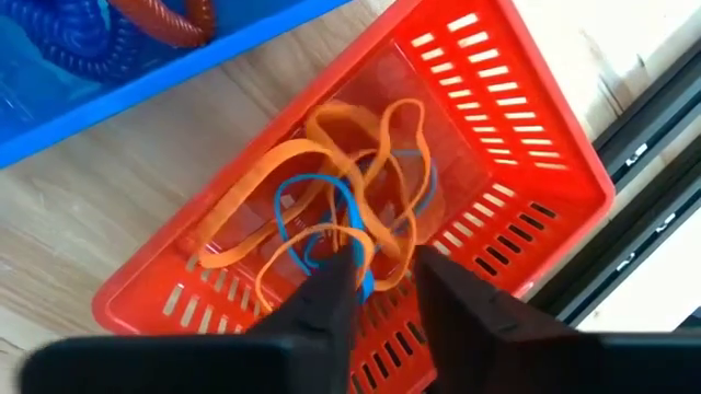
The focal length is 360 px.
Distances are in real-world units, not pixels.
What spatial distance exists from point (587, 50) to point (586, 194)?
0.291 ft

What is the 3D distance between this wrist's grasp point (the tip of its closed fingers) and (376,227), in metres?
0.05

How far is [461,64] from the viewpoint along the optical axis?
139 millimetres

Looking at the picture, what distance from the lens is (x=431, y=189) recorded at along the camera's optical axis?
0.17 metres

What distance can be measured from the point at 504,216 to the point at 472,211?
0.02 metres

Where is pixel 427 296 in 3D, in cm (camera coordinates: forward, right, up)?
(8.9, 1.8, -2.5)

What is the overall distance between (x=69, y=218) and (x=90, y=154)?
2.8 centimetres

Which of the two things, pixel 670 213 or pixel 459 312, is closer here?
pixel 459 312

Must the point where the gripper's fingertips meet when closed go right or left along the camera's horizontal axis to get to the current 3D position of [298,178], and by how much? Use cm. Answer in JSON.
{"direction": "left", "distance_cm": 3.6}

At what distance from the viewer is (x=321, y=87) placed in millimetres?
98

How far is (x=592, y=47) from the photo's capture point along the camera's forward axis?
0.601 ft

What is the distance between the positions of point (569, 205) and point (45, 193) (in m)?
0.21

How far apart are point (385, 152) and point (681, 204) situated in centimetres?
19.2

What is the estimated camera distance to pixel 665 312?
26.5 centimetres

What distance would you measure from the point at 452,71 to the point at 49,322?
202 mm

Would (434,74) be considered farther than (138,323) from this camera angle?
Yes

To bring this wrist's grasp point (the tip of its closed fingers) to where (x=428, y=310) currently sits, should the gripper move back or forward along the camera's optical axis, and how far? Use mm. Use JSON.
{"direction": "back", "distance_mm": 21}

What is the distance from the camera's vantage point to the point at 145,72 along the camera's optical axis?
0.392ft

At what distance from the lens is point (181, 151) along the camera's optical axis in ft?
0.48

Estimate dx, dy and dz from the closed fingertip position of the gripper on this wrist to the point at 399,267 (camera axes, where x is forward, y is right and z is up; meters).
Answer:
(0.067, 0.010, -0.017)

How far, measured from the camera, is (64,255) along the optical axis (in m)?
0.14

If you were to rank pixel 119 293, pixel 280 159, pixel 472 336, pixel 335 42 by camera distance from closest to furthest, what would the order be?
pixel 472 336, pixel 119 293, pixel 280 159, pixel 335 42

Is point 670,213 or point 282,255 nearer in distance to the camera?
point 282,255

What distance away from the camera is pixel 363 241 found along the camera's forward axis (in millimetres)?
155

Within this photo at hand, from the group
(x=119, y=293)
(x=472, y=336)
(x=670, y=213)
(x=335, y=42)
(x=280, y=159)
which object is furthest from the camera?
(x=670, y=213)

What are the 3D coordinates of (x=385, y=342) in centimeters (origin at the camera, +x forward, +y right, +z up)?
(16.4, 1.3, -6.8)

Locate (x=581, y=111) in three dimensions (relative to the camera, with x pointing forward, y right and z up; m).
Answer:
(0.194, 0.123, 0.047)
